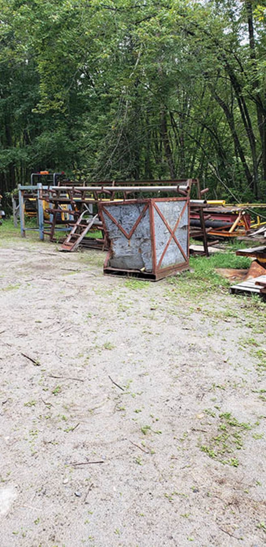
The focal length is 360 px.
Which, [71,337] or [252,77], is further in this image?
[252,77]

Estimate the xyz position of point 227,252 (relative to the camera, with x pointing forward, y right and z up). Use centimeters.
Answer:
(868, 230, 51)

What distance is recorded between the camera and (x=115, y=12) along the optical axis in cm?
1194

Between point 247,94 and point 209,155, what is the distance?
3033 millimetres

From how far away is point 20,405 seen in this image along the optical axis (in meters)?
2.43

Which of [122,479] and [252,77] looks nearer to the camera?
[122,479]

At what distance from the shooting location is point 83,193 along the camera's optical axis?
9.01m

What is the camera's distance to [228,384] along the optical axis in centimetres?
271

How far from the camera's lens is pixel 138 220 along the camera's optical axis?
5.99 metres

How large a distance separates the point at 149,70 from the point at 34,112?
6.28 metres

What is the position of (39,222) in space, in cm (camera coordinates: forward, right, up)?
(1105, -290, 158)

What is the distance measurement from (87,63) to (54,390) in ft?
47.9

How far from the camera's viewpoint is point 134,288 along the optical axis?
560 centimetres

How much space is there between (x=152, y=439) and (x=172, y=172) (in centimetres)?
1268

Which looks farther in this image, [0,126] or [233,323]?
[0,126]

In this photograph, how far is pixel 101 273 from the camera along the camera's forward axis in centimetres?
670

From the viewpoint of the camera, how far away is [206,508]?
1611mm

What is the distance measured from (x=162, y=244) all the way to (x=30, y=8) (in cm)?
1306

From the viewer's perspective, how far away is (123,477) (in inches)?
70.8

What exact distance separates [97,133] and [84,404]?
12473 millimetres

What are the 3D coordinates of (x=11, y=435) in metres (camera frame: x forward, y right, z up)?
(2.12, -0.72, -0.97)

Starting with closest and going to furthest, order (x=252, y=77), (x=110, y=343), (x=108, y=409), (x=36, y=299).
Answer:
(x=108, y=409) < (x=110, y=343) < (x=36, y=299) < (x=252, y=77)

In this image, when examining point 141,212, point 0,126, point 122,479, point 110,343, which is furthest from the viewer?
point 0,126
